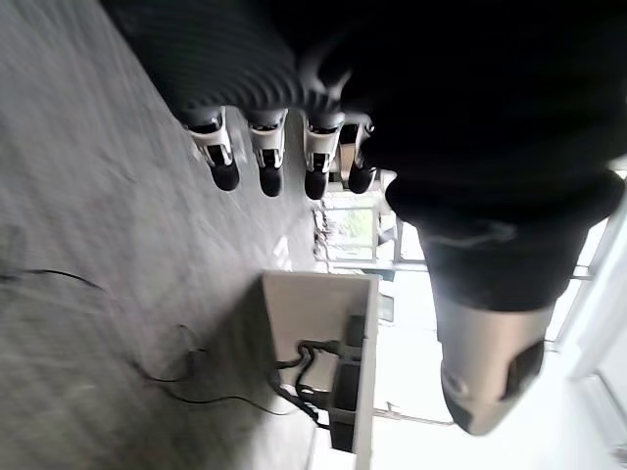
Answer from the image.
* **foreground pick, point (268, 98) vs point (183, 319):** point (268, 98)
* **camera-nearest of point (211, 104) and point (149, 199):** point (211, 104)
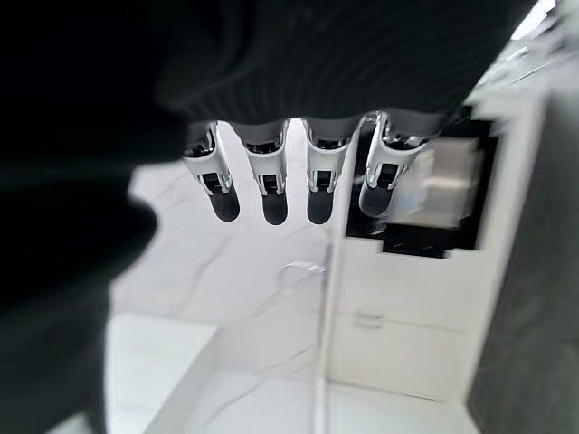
* **foreground pick, point (305, 353) vs point (110, 180):** point (110, 180)
* **camera-nearest of point (456, 175) and point (290, 109):** point (290, 109)
